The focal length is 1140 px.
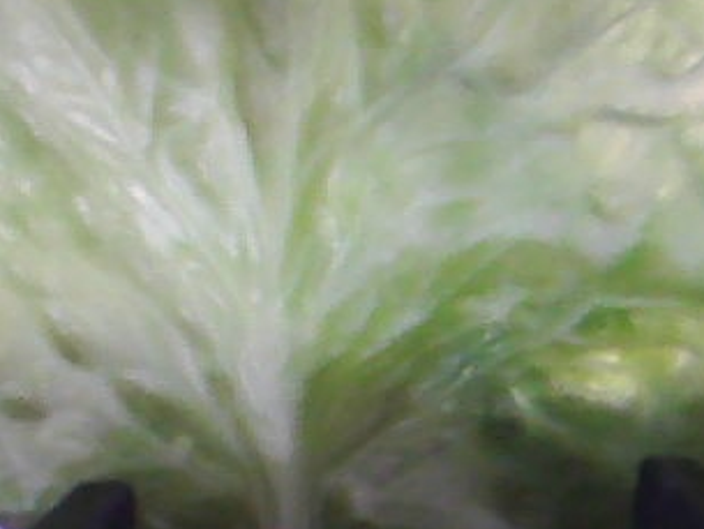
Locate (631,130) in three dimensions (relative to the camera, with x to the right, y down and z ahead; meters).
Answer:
(0.028, -0.013, 0.113)

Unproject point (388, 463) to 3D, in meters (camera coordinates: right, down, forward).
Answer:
(0.004, 0.021, 0.119)

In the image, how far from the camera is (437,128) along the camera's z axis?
0.114 m

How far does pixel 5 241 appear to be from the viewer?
0.114 meters

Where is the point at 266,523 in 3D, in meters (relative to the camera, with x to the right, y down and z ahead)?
(-0.009, 0.027, 0.119)

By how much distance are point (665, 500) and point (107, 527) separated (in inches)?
2.03

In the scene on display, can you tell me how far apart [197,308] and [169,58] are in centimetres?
2.5

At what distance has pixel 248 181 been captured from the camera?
0.114m

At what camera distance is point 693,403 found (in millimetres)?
119

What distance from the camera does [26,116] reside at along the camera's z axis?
4.42 inches

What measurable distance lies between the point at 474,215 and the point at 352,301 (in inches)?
0.59

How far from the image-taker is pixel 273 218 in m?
0.114

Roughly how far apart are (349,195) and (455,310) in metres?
0.016

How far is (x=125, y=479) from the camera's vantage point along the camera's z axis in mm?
121

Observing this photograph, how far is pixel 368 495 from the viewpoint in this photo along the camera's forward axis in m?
0.119

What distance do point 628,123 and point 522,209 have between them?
1.3 centimetres

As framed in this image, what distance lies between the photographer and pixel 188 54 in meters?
0.112
